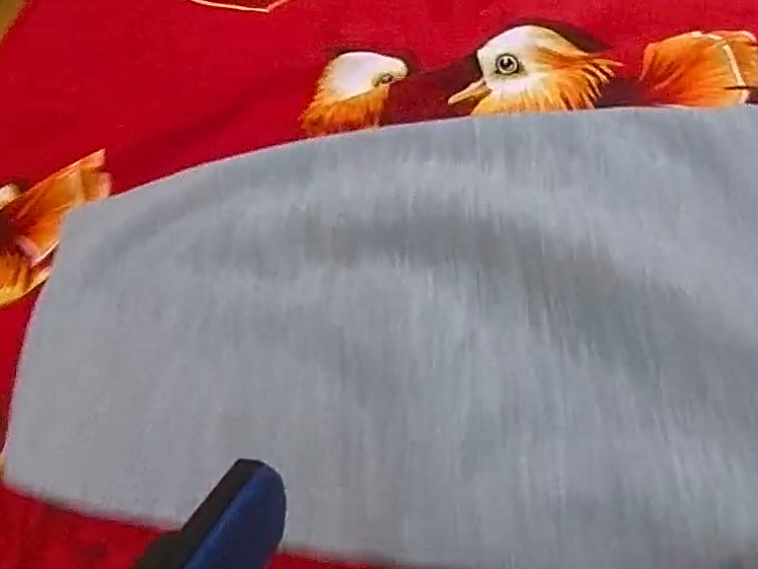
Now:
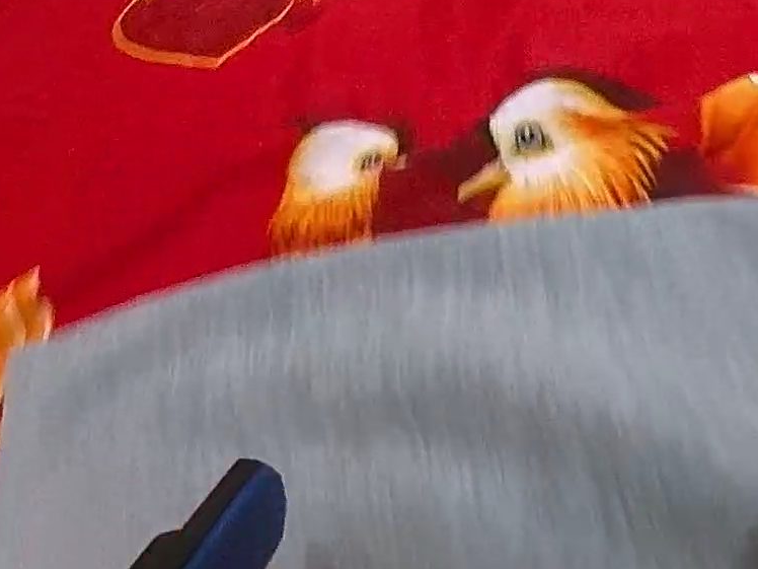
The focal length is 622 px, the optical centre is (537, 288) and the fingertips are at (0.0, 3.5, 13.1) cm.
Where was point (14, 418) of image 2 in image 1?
[64, 260]
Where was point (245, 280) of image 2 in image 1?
[277, 151]
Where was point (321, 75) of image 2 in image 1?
[351, 21]
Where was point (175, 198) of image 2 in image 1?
[225, 100]
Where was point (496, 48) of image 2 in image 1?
[491, 6]
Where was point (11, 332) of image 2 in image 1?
[71, 196]
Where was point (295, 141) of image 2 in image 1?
[325, 64]
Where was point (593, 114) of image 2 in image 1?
[559, 51]
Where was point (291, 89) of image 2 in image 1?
[325, 30]
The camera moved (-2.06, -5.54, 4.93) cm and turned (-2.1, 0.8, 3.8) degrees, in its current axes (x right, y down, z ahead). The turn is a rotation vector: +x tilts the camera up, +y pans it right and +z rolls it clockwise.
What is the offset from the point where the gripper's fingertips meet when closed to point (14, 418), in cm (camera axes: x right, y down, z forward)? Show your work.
Same point in image 1: (64, 260)
Lens distortion: too large to triangulate
Depth ≈ 16.9 cm
Right of the camera ≈ -19.8 cm
Down from the camera ≈ 4.9 cm
Offset = (right, down, depth) - fingertips = (-19.8, 4.9, 16.9) - (0.0, 3.5, 13.1) = (-19.8, 1.4, 3.8) cm
Would closing now pinch that exact spot? no
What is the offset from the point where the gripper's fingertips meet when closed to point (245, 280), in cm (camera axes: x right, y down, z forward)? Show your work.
Same point in image 1: (277, 151)
Lens distortion: too large to triangulate
Depth ≈ 18.9 cm
Right of the camera ≈ -9.6 cm
Down from the camera ≈ -0.3 cm
Offset = (right, down, depth) - fingertips = (-9.6, -0.3, 18.9) - (0.0, 3.5, 13.1) = (-9.6, -3.8, 5.8) cm
Would closing now pinch that exact spot? no
